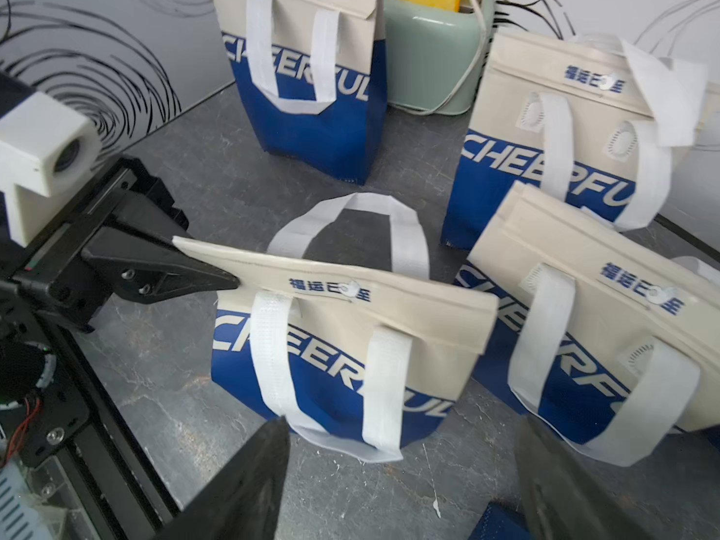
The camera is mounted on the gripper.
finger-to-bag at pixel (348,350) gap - 11.8 centimeters
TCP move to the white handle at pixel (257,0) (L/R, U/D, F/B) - left: 16.0 centimeters, up: 15.2 centimeters and forward: 36.2 centimeters
